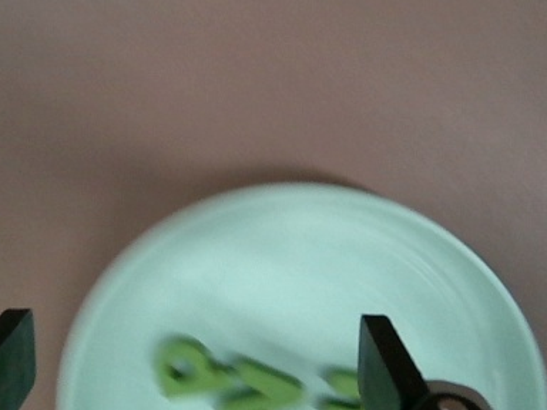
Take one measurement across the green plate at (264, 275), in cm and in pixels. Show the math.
Actual size ~ 18.4 cm
Edge pixels: (74, 325), (527, 325)
Size in pixels = 527 - 74 = 453 px
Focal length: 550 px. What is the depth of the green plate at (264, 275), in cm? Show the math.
Distance from the camera = focal length * actual size / size in pixels = 550 * 18.4 / 453 = 22.3 cm
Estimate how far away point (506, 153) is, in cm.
23.2
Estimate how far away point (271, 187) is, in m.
0.22
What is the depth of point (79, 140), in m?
0.24
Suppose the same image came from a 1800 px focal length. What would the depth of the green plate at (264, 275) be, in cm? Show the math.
Distance from the camera = focal length * actual size / size in pixels = 1800 * 18.4 / 453 = 73.1 cm
